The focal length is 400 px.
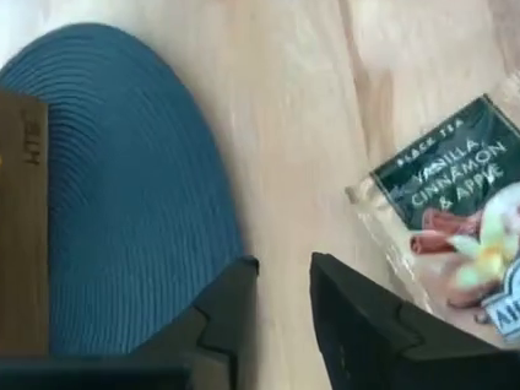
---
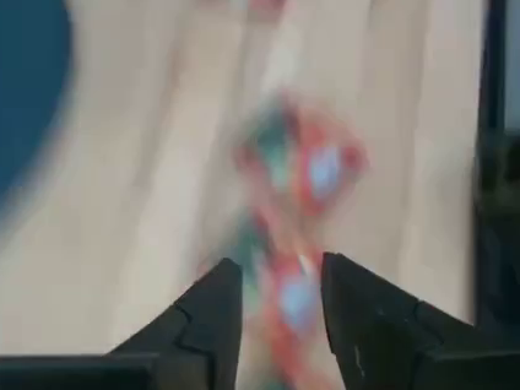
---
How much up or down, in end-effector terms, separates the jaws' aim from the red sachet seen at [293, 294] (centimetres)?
8.6 centimetres down.

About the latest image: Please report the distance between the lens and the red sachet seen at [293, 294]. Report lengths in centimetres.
24.5 centimetres.

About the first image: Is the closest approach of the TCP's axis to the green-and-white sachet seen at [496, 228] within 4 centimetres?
No.

